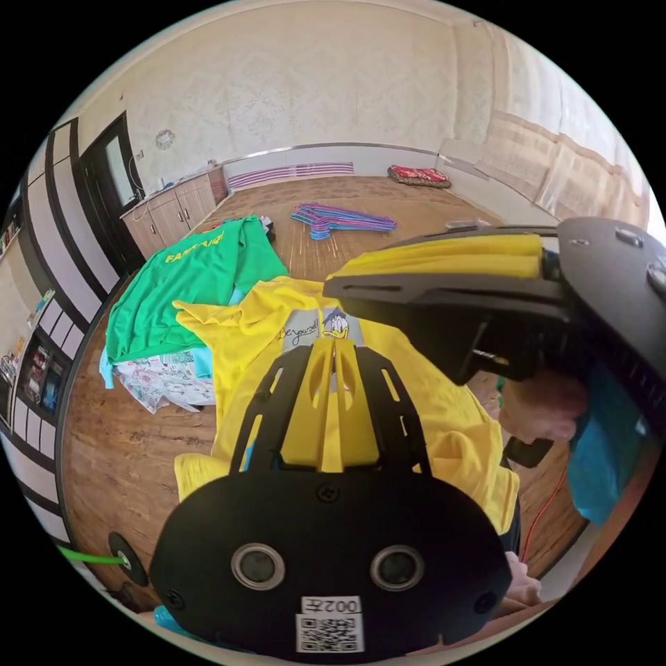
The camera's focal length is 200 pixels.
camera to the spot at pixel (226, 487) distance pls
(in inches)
1.7 in, roughly.
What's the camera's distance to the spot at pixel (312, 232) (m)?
Depth: 0.697 m.
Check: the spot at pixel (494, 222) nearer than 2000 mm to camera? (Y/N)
Y
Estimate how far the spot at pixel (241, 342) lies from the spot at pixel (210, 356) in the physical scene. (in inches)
Roughly 3.3 in in a straight line.
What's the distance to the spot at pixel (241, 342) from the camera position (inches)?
About 15.5 in from the camera.
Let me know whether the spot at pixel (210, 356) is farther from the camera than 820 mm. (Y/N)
N
